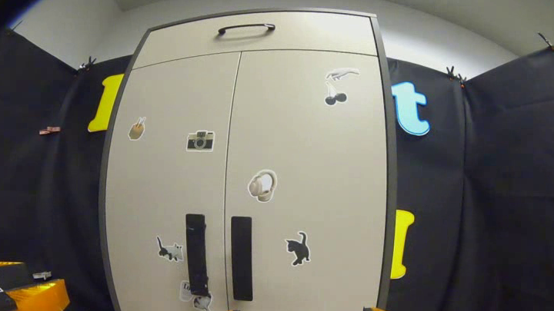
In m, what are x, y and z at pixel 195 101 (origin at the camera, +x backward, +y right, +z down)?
(-0.397, -0.148, -0.121)

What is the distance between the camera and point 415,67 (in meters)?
0.842

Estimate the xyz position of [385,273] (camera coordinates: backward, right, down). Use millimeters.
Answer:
(-301, 177, 210)

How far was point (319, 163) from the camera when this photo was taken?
0.357m

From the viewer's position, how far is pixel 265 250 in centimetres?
32.9

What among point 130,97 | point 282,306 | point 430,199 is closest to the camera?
point 282,306

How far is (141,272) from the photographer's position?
1.088 ft

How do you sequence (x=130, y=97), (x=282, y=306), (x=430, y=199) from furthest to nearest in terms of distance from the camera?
(x=430, y=199)
(x=130, y=97)
(x=282, y=306)

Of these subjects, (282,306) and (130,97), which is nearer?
(282,306)

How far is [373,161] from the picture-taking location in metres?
0.350

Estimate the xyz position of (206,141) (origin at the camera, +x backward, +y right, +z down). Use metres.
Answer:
(-0.376, -0.116, -0.031)

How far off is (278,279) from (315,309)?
3.63 inches

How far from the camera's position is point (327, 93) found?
38.3 cm

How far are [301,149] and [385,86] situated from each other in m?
0.208

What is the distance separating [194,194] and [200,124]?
0.137 m

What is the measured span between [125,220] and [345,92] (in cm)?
47.8

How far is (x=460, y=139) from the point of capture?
717 millimetres

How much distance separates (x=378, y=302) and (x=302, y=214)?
0.224 meters

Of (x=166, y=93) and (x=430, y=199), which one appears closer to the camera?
(x=166, y=93)

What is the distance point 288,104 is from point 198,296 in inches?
15.89

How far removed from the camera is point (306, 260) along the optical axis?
321mm

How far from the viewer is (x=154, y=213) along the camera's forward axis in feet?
1.160
